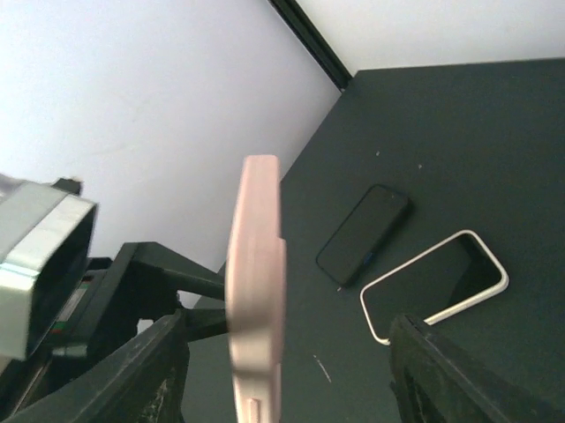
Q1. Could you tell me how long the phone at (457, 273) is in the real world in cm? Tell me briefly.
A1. Looks like 15.2 cm.

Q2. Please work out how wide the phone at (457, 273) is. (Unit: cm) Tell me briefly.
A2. Looks like 7.6 cm.

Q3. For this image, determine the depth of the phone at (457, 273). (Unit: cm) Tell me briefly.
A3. I'd estimate 36.3 cm.

